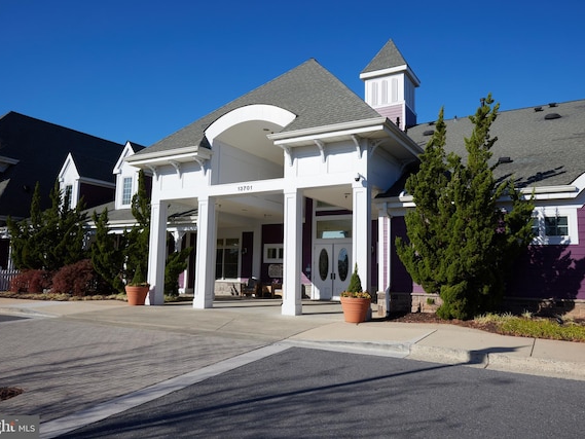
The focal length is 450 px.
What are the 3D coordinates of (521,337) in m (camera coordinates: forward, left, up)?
(9.05, -4.68, -2.41)

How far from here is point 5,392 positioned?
5.73m

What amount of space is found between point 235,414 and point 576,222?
33.9ft

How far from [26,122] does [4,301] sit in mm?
15995

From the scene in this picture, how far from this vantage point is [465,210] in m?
10.8

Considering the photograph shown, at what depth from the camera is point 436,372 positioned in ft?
22.3

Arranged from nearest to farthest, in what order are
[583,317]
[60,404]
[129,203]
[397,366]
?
[60,404]
[397,366]
[583,317]
[129,203]

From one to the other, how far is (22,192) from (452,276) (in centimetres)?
2385

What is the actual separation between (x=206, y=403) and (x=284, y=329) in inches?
201

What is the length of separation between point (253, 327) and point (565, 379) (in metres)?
6.47

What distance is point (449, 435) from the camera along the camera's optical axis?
14.2 feet

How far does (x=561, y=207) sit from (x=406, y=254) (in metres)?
4.20

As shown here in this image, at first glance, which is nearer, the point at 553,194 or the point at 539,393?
the point at 539,393

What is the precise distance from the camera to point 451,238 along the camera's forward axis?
11.0m

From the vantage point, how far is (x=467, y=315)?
36.4 feet

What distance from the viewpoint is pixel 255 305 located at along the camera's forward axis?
15725 mm

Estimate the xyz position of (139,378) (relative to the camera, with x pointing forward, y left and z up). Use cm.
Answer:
(635, 217, -226)

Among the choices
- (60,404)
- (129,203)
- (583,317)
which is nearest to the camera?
(60,404)

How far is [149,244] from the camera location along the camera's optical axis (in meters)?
16.4

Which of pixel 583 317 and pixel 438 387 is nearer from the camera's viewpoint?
pixel 438 387

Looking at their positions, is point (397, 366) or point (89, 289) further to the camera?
point (89, 289)

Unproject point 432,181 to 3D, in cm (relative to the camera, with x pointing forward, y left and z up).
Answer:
(1167, -368, 100)

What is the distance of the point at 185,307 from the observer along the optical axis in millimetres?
14803
